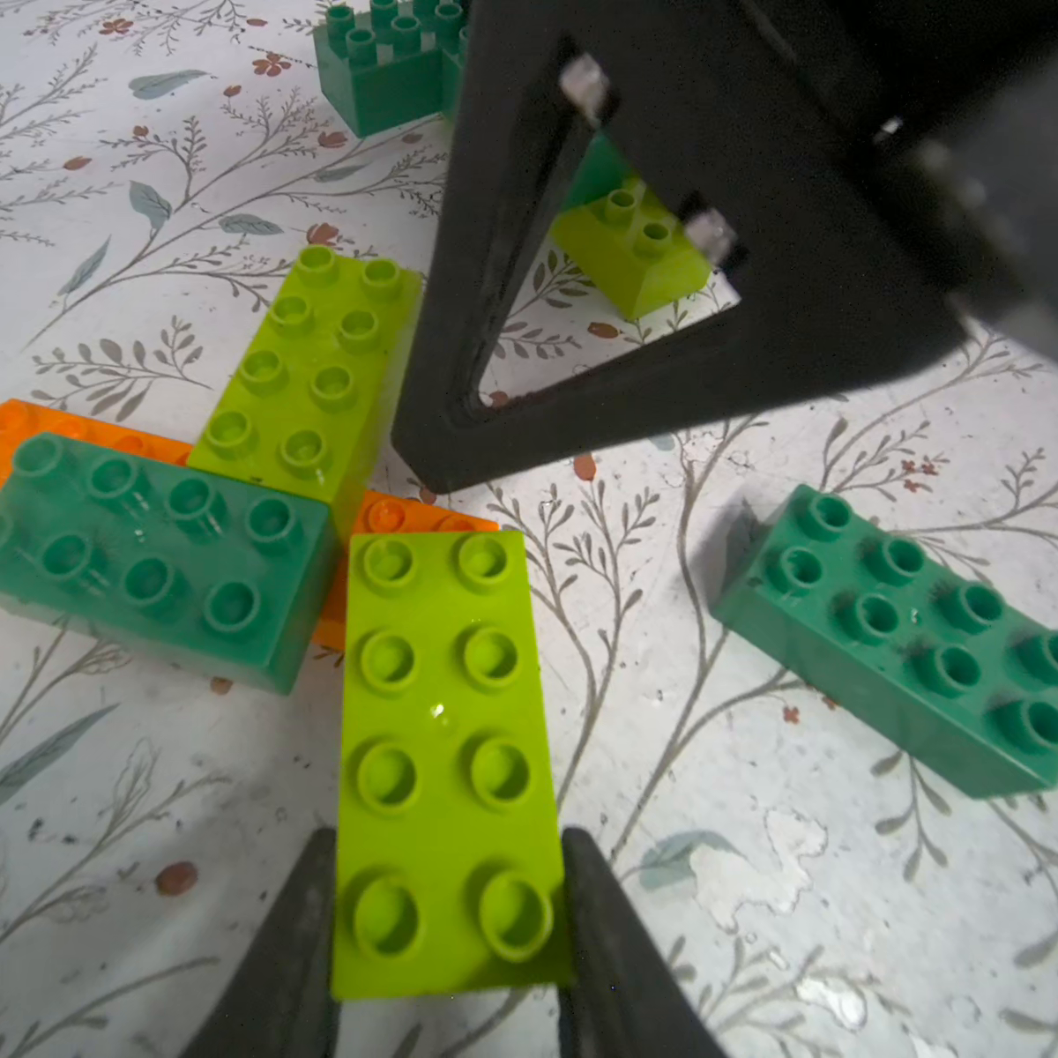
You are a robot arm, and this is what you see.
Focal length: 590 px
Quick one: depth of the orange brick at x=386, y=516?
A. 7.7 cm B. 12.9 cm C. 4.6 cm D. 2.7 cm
B
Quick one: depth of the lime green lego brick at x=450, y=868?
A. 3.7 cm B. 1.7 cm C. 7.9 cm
C
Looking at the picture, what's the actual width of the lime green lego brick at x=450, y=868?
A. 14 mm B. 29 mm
B
